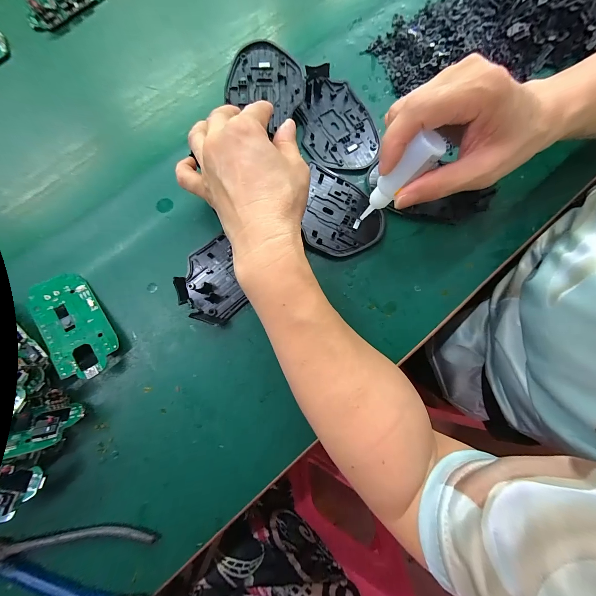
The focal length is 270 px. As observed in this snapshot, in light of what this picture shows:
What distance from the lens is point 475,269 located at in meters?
0.260

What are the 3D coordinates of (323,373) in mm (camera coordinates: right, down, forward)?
(16, 48, 171)

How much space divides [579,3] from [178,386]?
0.541 metres

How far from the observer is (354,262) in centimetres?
25.4

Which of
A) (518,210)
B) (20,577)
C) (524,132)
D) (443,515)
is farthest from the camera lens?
(518,210)

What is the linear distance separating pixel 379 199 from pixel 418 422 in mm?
169

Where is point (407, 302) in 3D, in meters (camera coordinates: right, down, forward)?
(0.102, 0.004, 0.250)

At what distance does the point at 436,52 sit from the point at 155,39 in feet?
1.187

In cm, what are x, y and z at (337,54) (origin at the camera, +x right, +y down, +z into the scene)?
(4.3, -26.4, 29.2)

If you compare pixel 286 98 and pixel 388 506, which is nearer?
pixel 388 506

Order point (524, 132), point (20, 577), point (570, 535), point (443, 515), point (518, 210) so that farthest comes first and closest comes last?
point (518, 210)
point (20, 577)
point (524, 132)
point (443, 515)
point (570, 535)

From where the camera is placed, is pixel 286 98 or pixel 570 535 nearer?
pixel 570 535

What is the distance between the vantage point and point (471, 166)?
0.180 metres

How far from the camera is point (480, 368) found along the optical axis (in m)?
0.332

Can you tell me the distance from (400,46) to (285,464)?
42.8cm

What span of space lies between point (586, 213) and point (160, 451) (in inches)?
15.11

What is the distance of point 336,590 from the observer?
0.337 metres

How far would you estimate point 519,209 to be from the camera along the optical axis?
0.867 ft

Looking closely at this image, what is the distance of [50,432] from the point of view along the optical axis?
0.195 meters

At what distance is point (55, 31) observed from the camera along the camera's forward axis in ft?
1.000

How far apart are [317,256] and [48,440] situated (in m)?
0.250

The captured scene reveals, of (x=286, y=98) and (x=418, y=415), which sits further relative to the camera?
(x=286, y=98)

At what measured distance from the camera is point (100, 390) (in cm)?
22.7
